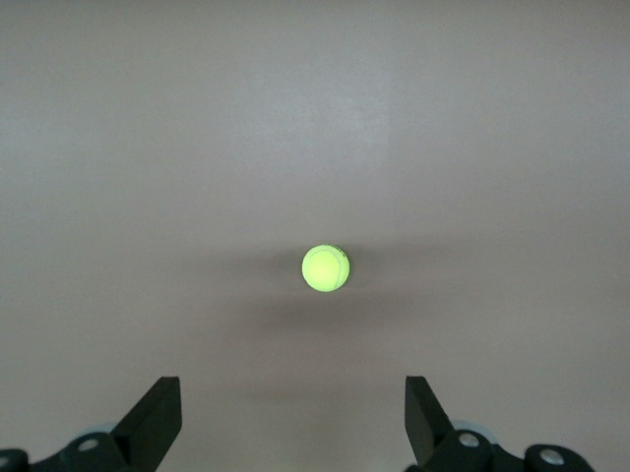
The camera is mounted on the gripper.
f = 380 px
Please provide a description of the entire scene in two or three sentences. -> A bright yellow-green ball, resembling a tennis ball, rests near the centre of a plain greyish surface. Two black gripper fingers with visible metallic fasteners extend into the view from the lower left and lower right. Soft shadows lie around the ball, and no other objects are visible on the surface.
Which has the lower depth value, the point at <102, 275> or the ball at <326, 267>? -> Pretty sure it's the ball at <326, 267>.
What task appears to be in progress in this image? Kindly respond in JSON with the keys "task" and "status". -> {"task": "possibly approaching the ball to grasp it", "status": "the ball is not yet held"}
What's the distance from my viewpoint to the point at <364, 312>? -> About 573 millimetres.
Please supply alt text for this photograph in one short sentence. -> A bright yellow-green ball lies on a plain grey surface ahead of two black gripper fingers.
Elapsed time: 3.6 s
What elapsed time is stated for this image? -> 3.6 seconds
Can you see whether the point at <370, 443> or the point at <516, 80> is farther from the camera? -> Farther: the point at <370, 443>
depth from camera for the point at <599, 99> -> It's roughly 511 millimetres from the lens.
